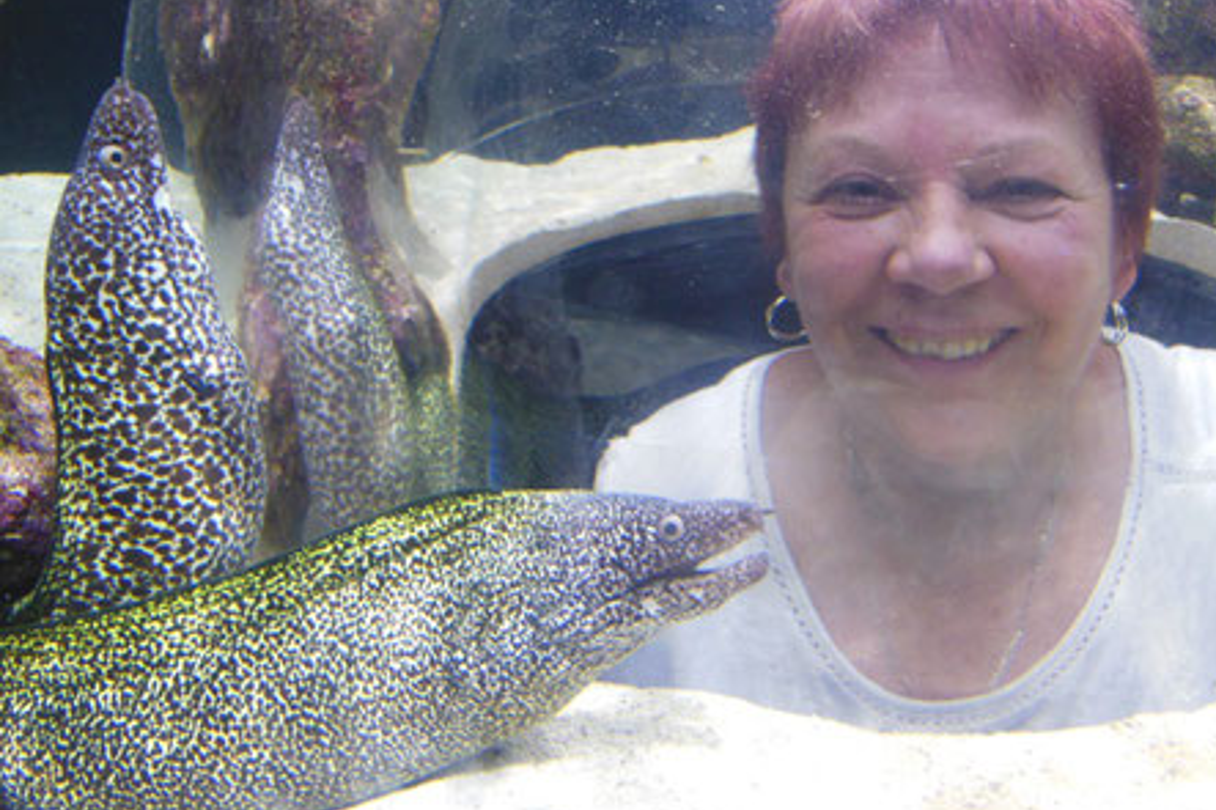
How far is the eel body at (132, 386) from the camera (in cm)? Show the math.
Endpoints: (122, 81), (55, 619)
Actual span: about 24.3 cm
Apparent span = sqrt((122 - 55)^2 + (619 - 81)^2) = 542 px
Focal length: about 1420 px
Depth = focal length * actual span / apparent span = 1420 * 24.3 / 542 = 63.7 cm
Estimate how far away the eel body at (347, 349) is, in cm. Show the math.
Endpoints: (303, 98), (339, 532)
Actual span: about 22.2 cm
Apparent span = sqrt((339 - 303)^2 + (532 - 98)^2) = 435 px
Depth = focal length * actual span / apparent span = 1420 * 22.2 / 435 = 72.5 cm
